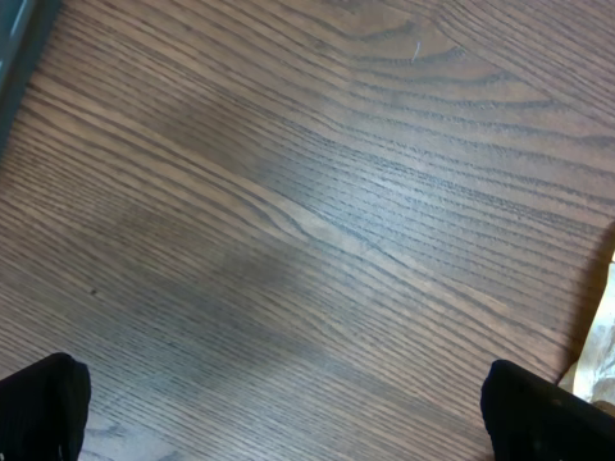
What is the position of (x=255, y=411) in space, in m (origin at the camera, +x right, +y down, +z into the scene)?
(-0.031, 0.107, 0.244)

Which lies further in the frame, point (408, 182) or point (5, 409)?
point (408, 182)

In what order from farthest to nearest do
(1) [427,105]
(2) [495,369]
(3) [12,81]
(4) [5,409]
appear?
(1) [427,105] > (3) [12,81] > (2) [495,369] > (4) [5,409]

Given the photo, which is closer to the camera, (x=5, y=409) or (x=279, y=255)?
(x=5, y=409)

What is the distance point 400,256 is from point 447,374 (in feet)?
0.255

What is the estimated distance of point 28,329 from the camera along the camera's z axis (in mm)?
227

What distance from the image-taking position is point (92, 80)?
22.3 cm

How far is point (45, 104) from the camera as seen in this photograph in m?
0.220

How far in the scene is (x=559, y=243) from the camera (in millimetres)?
257

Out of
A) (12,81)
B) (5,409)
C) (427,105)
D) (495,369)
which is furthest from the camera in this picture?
(427,105)

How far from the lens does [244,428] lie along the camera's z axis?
0.244m

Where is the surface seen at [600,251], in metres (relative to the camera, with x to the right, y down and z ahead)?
(0.176, 0.013, 0.260)

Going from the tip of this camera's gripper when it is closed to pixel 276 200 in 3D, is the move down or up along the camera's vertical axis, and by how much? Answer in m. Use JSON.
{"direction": "up", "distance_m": 0.051}

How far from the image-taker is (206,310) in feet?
0.778

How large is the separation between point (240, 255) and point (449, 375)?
145mm

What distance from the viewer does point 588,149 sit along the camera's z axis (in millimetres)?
256

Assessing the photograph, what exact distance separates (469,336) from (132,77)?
0.807 feet

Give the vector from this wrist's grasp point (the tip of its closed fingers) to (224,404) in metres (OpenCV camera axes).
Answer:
(-0.042, 0.068, 0.147)

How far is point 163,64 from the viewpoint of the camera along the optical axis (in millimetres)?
226

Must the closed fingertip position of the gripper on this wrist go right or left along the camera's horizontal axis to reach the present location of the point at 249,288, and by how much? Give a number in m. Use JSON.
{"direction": "left", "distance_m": 0.027}

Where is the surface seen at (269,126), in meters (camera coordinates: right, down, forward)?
(-0.022, -0.059, 0.235)

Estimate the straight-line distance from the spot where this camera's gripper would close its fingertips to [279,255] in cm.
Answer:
14.6

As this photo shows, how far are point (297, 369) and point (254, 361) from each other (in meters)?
0.026

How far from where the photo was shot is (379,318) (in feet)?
0.815

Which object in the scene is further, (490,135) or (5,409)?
(490,135)

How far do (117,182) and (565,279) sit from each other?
0.886 ft

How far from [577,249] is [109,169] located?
27.8cm
